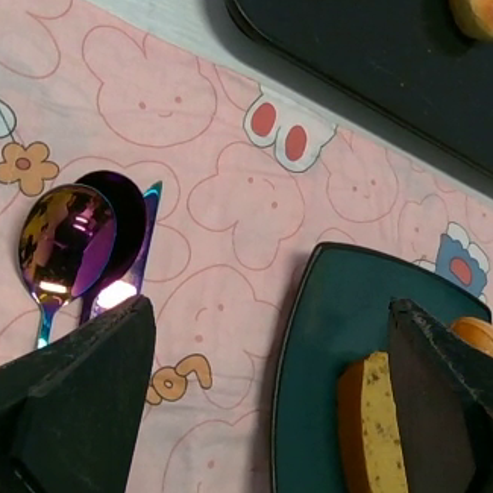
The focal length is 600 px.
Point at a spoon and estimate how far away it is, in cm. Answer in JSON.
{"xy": [67, 237], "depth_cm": 24.9}
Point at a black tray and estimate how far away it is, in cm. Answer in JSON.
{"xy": [384, 41], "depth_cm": 44.2}
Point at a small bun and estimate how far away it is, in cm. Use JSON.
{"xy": [481, 3], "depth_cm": 48.1}
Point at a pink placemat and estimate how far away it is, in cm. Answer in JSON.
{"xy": [64, 93], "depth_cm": 28.4}
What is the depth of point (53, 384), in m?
0.089
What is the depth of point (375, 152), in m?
0.413
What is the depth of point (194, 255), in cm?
31.0
